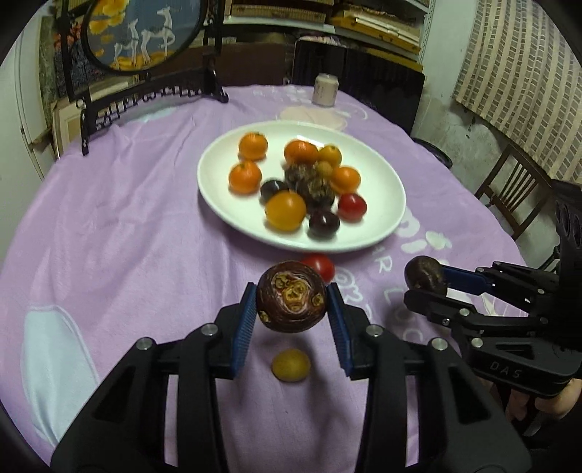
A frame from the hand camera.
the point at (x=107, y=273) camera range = 16.0 cm
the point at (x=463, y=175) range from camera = 115.1 cm
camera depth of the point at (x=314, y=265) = 17.8 cm
